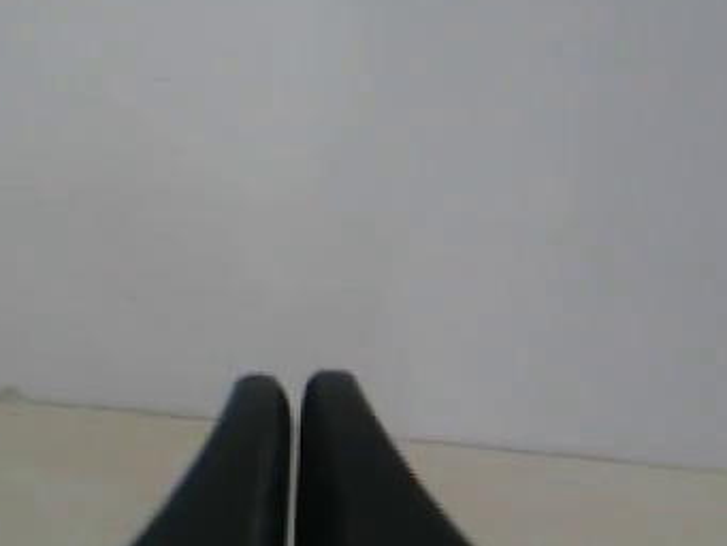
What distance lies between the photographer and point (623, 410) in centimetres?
69.8

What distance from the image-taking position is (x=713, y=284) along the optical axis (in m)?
0.64

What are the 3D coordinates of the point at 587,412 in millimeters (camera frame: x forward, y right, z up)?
(701, 143, -89)

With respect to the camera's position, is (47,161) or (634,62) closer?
(634,62)

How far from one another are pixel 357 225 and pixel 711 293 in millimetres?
214

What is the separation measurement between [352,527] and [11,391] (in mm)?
682

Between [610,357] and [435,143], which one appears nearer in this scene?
[435,143]

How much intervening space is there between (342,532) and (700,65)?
52.8 centimetres

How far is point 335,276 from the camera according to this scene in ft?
2.16

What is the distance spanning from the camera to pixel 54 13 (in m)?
0.58

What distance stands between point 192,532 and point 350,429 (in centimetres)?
2.3

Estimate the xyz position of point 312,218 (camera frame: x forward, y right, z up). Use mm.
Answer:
(639, -31, 33)

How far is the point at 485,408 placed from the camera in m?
0.70

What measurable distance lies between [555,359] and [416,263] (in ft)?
0.36

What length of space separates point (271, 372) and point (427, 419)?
108mm

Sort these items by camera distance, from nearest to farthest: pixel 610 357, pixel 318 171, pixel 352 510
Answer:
pixel 352 510, pixel 318 171, pixel 610 357

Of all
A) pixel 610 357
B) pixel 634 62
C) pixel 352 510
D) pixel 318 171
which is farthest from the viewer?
pixel 610 357

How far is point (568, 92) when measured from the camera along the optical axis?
58.1 cm

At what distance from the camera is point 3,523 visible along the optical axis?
61.5 cm

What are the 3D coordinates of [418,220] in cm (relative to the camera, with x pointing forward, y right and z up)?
(63.4, 3.3, 3.2)

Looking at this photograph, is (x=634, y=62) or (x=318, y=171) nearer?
(x=634, y=62)

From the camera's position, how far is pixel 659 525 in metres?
0.67

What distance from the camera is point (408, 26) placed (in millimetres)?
568
